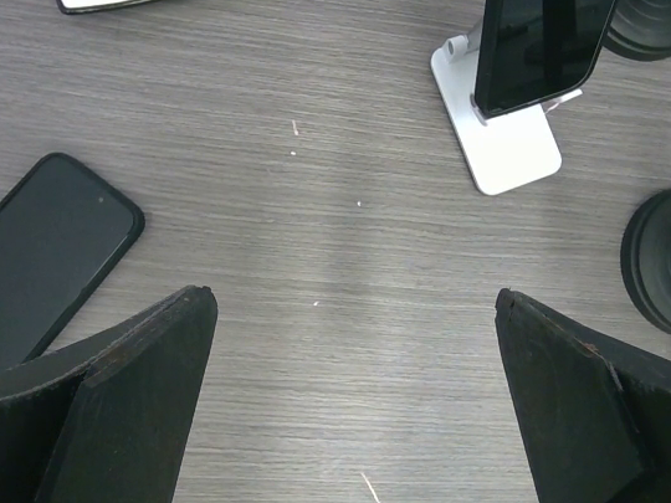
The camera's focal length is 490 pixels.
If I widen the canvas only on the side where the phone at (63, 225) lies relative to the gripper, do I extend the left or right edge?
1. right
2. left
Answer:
2
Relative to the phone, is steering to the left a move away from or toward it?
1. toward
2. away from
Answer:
1
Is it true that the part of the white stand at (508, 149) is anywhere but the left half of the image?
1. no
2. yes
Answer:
2
